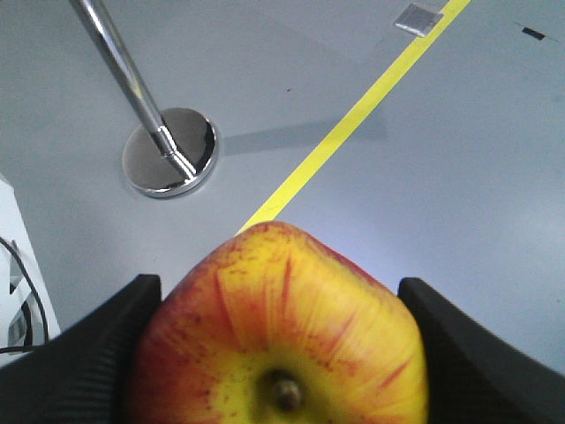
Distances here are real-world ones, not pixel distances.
The segment joining pixel (117, 231) and pixel (180, 226) has a length of 0.18m.
A straight line from pixel (218, 184) to pixel (332, 196) would be 0.33m long.
The z-distance from the camera to pixel (117, 231) is 1.22m.
Straight-line distance, pixel (297, 99) to pixel (225, 170): 0.32m.
Pixel (297, 99) is at a depth of 1.35m.
